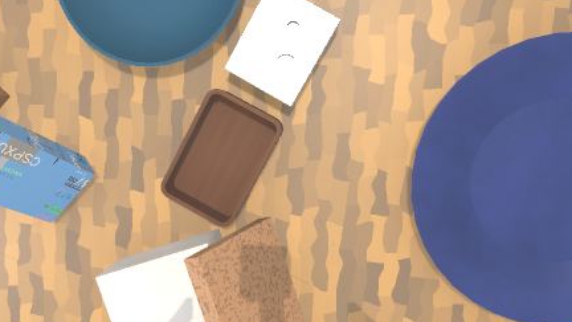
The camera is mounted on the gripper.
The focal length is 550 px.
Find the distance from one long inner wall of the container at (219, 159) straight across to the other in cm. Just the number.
5.7
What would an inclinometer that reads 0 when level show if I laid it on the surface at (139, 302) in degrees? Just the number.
0
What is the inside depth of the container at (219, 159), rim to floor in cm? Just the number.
2.9
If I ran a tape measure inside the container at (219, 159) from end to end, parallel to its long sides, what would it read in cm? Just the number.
8.7
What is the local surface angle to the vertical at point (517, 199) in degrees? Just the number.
90
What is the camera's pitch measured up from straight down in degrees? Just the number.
5
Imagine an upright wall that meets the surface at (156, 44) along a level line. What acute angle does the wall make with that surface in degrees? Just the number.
52
